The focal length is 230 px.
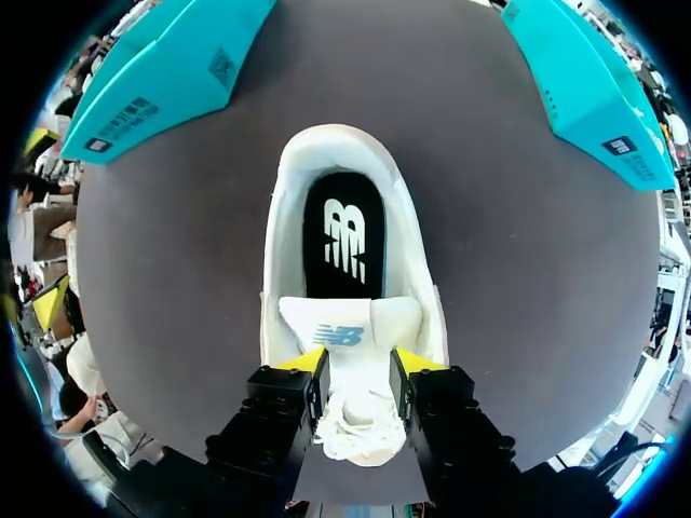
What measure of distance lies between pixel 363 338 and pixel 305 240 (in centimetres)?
8.1

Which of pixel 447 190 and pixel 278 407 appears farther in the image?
pixel 447 190

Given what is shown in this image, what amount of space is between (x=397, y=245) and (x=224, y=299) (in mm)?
191

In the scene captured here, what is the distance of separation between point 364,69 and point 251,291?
0.267 m

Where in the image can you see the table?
(162, 270)

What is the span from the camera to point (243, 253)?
20.2 centimetres

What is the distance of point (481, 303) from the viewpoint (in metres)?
0.205

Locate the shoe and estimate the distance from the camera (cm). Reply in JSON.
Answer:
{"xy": [283, 270], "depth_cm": 12.8}

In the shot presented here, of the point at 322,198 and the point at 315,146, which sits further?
the point at 322,198

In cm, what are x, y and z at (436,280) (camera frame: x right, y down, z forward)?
(7.0, 1.3, 20.3)

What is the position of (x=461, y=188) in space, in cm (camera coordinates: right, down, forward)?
(9.6, -7.4, 19.4)

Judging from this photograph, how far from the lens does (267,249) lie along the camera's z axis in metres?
0.117

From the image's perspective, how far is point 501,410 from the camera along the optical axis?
8.63 inches

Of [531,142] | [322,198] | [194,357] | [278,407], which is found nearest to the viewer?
[278,407]

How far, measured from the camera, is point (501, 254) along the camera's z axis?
19.9cm

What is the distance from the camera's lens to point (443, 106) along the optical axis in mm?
184

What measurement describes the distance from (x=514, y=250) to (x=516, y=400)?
211mm

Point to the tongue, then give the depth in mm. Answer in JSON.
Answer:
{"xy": [346, 325], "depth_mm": 111}

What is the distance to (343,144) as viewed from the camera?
8.2cm

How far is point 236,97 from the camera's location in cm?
18.3
